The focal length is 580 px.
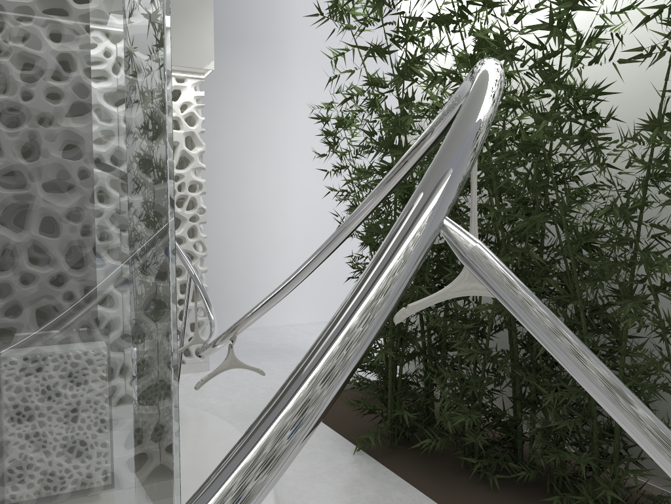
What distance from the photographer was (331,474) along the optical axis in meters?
3.67

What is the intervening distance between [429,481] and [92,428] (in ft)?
8.99

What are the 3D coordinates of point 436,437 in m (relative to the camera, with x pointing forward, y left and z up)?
(4.13, -0.72, -1.32)

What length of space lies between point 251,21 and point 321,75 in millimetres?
1318

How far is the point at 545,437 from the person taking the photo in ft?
11.2

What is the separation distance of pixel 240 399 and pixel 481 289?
163 inches

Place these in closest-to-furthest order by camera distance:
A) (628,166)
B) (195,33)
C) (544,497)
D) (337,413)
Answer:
(628,166) < (544,497) < (337,413) < (195,33)

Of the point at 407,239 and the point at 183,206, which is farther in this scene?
the point at 183,206

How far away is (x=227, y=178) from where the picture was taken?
861 cm

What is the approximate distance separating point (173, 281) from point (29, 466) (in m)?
0.54

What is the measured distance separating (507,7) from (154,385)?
4.11m

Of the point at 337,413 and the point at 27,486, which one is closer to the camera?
the point at 27,486

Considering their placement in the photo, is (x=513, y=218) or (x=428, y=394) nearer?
(x=513, y=218)

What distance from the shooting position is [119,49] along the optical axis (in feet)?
4.63

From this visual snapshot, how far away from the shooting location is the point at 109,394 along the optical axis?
4.70 ft

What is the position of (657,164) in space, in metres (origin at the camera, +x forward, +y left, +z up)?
(2.39, -1.32, 0.36)

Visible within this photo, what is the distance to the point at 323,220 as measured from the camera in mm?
9336

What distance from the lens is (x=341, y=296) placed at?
9534mm

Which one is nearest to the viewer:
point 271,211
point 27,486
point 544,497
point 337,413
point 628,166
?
point 27,486

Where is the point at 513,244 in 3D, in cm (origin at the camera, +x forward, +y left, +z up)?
(348, -107, 5)

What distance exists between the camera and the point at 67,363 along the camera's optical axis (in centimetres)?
139

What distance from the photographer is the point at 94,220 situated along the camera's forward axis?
1.40m

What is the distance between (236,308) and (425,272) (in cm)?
529
